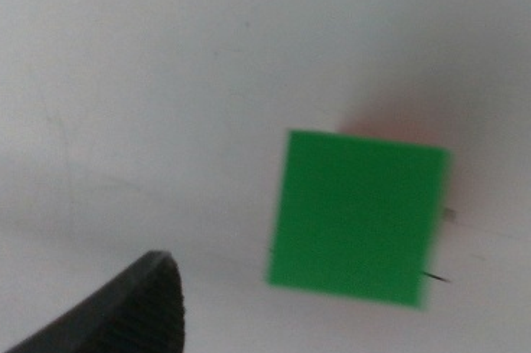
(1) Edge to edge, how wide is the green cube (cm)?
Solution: 5.1
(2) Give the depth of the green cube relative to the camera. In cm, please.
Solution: 20.9
